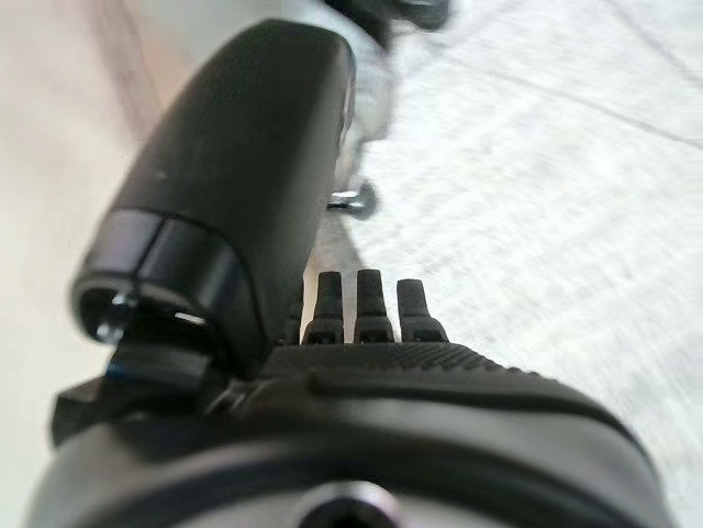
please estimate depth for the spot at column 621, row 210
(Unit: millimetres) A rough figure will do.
446
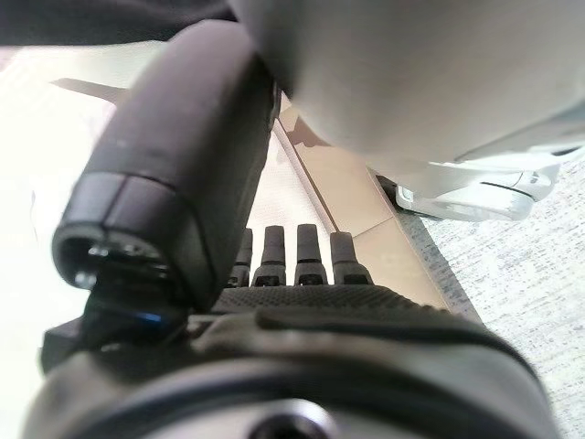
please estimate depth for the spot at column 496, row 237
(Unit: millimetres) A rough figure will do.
465
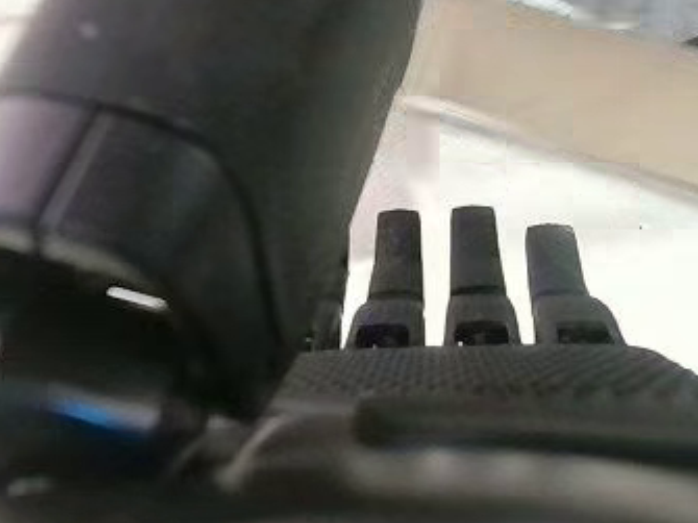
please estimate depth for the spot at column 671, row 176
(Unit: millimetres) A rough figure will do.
324
